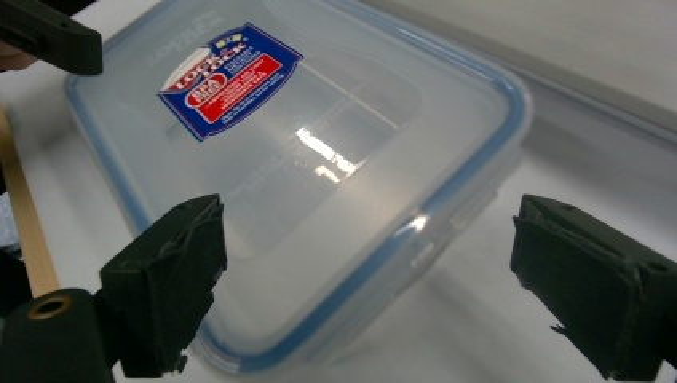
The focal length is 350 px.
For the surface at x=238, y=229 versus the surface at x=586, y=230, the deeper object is the surface at x=238, y=229.
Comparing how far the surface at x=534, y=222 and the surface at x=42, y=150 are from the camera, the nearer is the surface at x=534, y=222.
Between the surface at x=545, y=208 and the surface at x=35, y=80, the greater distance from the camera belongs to the surface at x=35, y=80.
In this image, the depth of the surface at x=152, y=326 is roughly 2.5 inches.
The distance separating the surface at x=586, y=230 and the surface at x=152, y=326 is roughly 3.4 inches.
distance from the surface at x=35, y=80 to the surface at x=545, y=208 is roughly 16.7 inches
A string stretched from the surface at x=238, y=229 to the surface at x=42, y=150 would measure 8.2 inches.
